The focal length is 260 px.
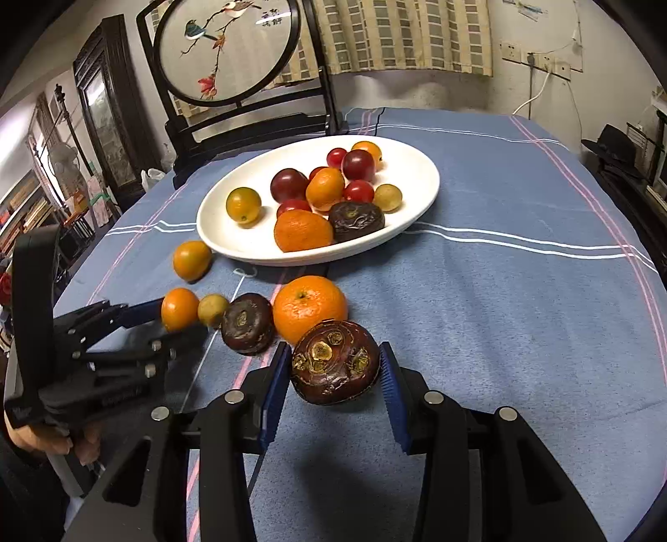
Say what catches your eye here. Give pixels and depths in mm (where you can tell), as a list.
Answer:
- wrinkled dark red-brown round fruit (333,371): 101 mm
- dimpled orange mandarin (308,306): 138 mm
- white oval ceramic plate (234,247)

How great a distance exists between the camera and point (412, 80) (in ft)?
2.435

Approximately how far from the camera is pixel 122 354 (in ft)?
0.353

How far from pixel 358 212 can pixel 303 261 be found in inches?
2.39

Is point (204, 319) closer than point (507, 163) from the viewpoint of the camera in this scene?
Yes

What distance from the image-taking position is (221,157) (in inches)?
18.60

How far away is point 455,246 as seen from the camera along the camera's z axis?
0.630 feet

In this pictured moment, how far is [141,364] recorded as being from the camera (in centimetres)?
10.9

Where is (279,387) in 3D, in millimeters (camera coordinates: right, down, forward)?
(-21, 39, 89)

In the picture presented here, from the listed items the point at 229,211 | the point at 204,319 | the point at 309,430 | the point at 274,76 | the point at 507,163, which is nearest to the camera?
the point at 309,430

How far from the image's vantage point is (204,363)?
0.164 meters

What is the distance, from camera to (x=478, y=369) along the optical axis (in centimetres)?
12.6

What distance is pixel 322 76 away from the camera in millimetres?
306

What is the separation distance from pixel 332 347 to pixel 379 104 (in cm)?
109.3

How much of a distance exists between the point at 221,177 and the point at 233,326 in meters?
0.342

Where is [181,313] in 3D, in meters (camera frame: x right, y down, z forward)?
(-0.116, 0.023, 0.168)

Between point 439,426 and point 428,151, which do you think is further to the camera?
point 428,151

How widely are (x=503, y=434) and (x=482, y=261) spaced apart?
0.152 m
